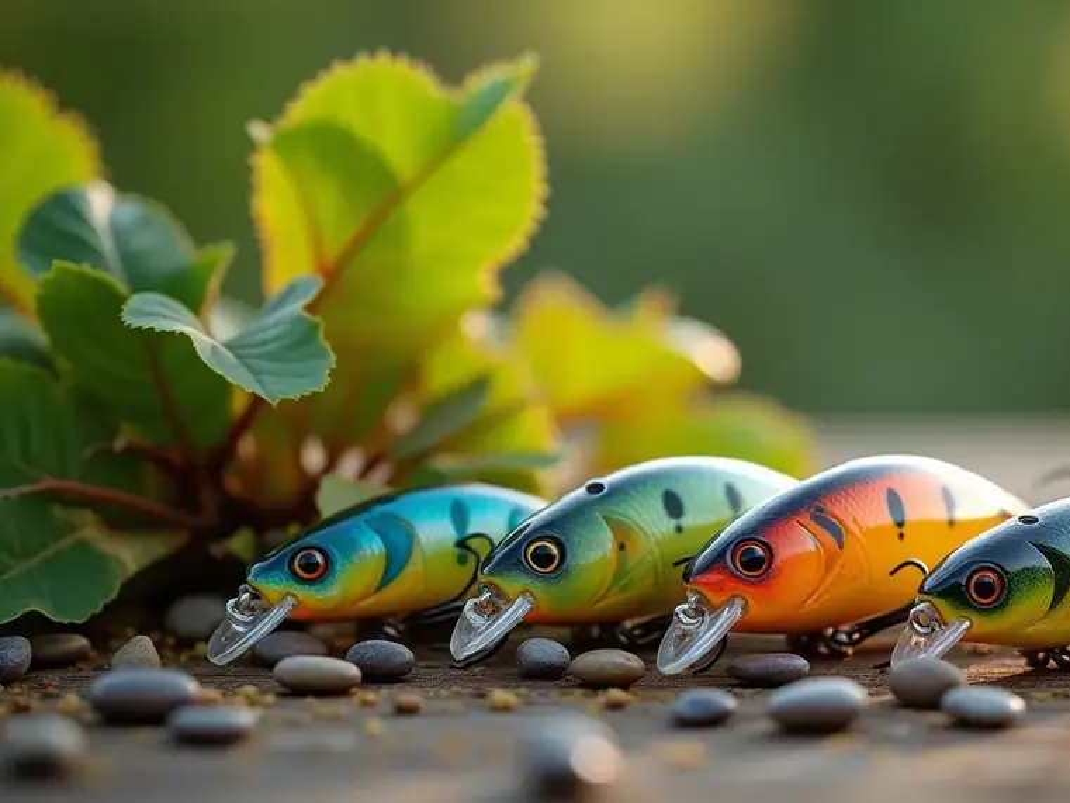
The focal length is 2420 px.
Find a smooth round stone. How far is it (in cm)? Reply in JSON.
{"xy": [141, 695], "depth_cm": 36.8}
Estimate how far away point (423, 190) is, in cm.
48.2
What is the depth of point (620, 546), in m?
0.416
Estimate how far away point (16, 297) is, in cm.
51.1
